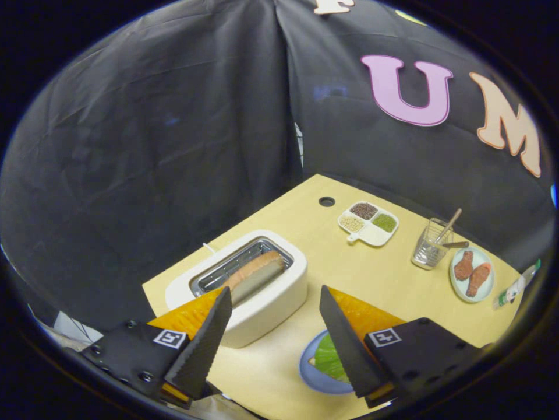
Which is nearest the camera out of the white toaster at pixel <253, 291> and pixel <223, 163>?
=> The white toaster at pixel <253, 291>, I think.
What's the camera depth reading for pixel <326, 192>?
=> About 26.7 inches.
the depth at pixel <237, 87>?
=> About 22.5 inches.
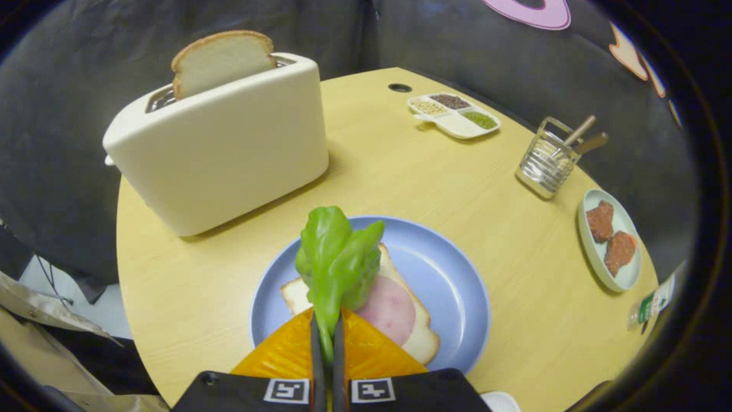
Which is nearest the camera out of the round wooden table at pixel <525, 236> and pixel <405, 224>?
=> Pixel <405, 224>, I think.
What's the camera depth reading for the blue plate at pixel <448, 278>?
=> About 8.8 inches.
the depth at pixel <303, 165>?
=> About 10.7 inches.
